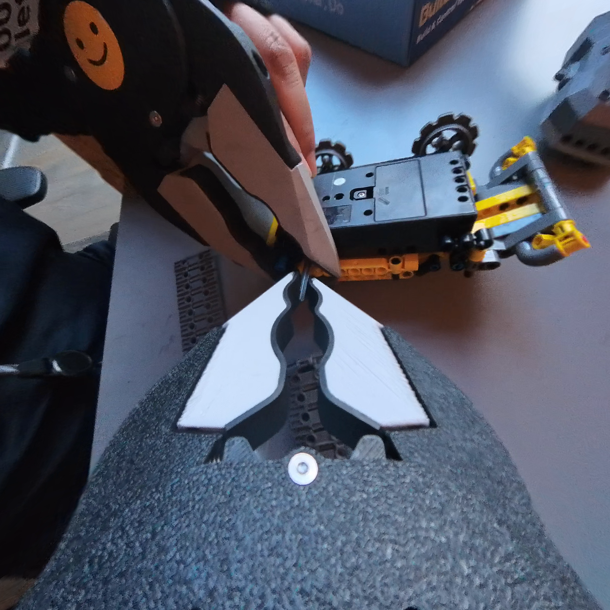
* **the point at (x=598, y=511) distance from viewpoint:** 13 cm
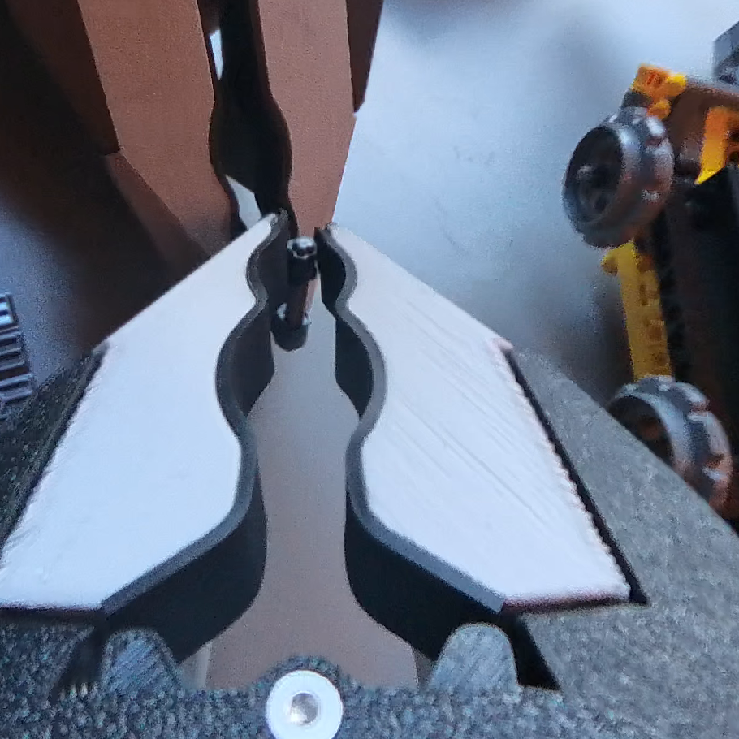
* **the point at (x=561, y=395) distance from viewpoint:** 9 cm
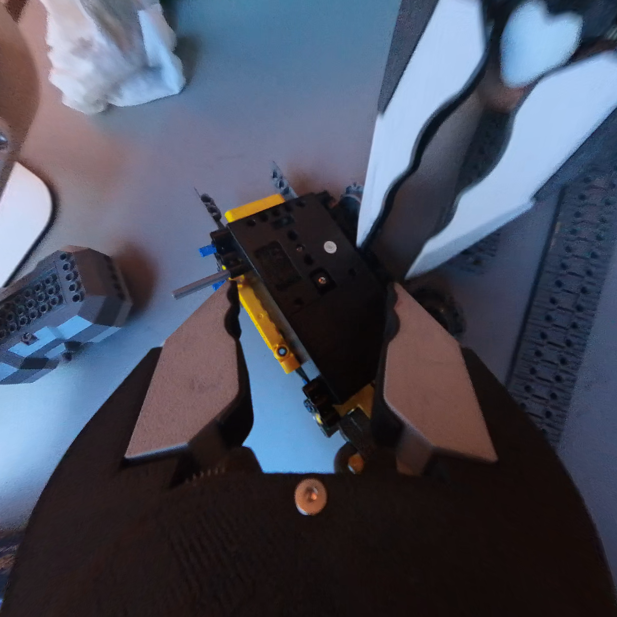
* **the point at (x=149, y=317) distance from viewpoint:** 21 cm
